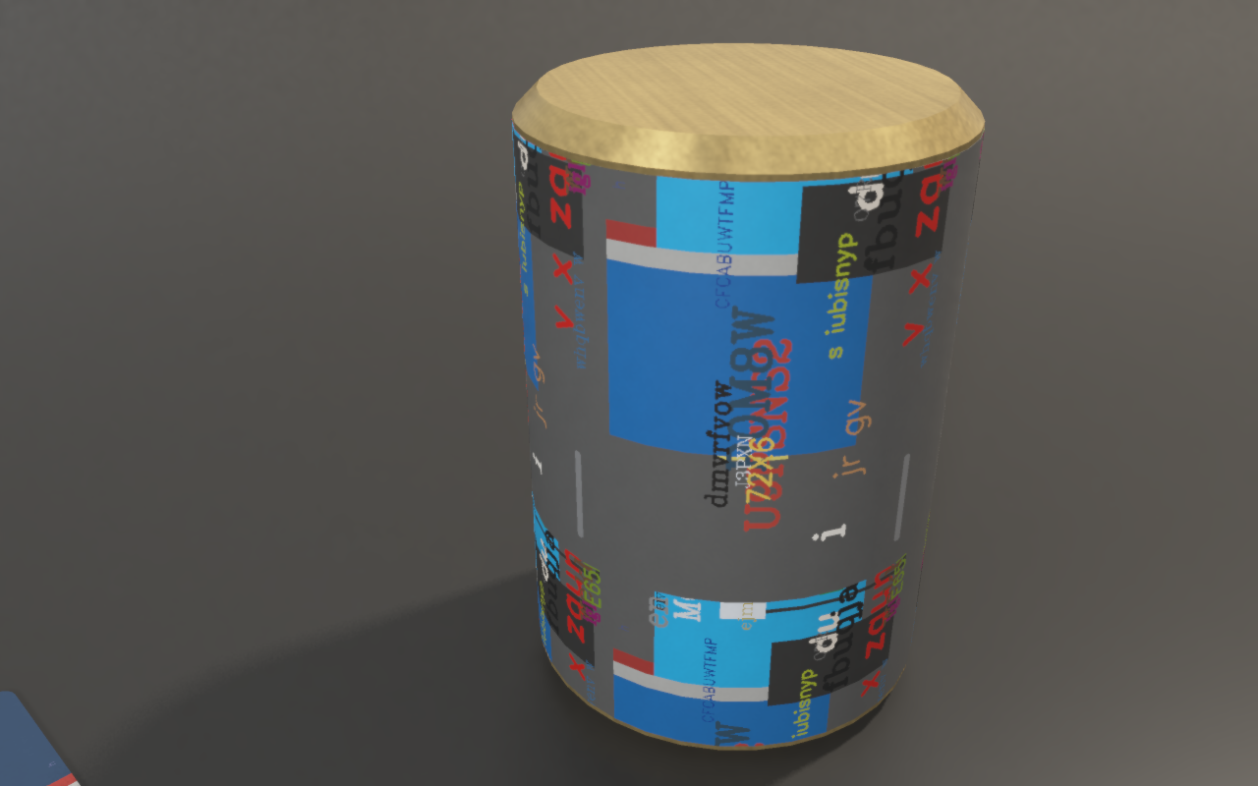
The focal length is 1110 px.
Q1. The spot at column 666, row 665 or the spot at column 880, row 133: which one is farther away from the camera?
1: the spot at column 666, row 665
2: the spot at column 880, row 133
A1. 1

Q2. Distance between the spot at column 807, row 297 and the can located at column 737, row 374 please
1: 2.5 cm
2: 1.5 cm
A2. 2

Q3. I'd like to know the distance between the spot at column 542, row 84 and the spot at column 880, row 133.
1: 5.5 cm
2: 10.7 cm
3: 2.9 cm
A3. 1

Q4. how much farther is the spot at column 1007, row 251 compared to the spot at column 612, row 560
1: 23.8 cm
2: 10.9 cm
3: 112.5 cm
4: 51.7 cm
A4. 1

